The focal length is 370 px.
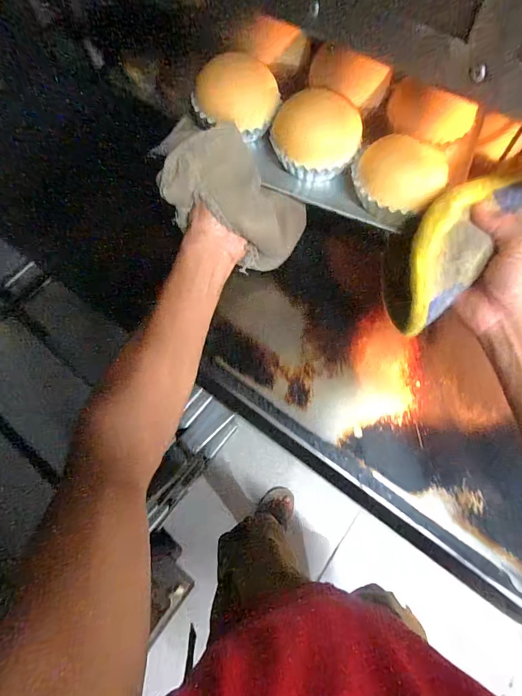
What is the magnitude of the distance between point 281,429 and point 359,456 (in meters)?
0.09

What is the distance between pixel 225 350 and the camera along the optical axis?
45.1cm

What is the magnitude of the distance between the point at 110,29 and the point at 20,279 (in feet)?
1.59

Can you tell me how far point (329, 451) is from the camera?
412mm

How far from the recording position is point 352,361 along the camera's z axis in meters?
0.45

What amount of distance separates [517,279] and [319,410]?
231 millimetres

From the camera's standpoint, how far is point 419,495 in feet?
1.28

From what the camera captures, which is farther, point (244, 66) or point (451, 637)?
point (451, 637)

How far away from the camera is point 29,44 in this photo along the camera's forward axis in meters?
0.65

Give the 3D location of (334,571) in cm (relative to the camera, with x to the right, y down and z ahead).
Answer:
(23.7, 72.0, 119.1)

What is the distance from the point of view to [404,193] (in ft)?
1.18

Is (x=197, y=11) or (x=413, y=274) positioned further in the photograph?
(x=197, y=11)

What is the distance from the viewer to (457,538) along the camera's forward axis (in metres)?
0.38

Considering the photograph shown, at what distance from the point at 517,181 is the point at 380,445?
0.957 feet

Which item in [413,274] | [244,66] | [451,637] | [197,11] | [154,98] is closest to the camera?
[413,274]

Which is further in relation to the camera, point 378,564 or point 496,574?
point 378,564

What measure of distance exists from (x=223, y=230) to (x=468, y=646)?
1.37 metres

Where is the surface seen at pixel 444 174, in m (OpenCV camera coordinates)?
(0.180, -0.169, 0.361)

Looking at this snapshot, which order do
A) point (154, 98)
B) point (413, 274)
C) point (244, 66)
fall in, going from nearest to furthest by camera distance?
point (413, 274)
point (244, 66)
point (154, 98)

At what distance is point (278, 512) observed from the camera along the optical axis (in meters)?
1.24

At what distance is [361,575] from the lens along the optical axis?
3.835ft

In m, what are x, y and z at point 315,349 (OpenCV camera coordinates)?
(0.067, 0.002, 0.458)

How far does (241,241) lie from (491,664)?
138.2 centimetres
